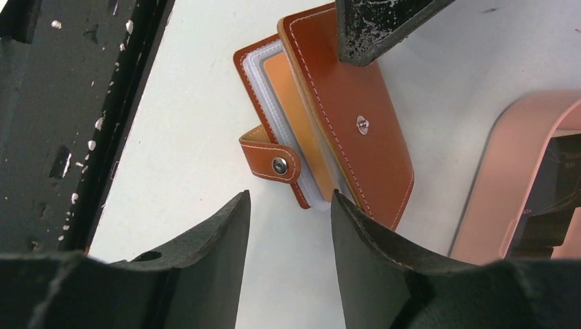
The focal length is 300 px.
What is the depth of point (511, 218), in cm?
17.3
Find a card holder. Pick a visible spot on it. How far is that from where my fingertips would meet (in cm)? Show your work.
Where the fingertips would meet: at (289, 198), depth ≈ 14.9 cm
Card holder: at (325, 145), depth ≈ 12.5 cm
Ahead = object depth - fingertip depth = 12.5 - 14.9 = -2.4 cm
Right of the fingertips ≈ 1.5 cm
Down from the fingertips ≈ -2.5 cm
Straight-line distance = √(ahead² + right² + down²) = √((-2.4)² + 1.5² + (-2.5)²) = 3.8 cm
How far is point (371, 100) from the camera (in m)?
0.14
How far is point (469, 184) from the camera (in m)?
0.21
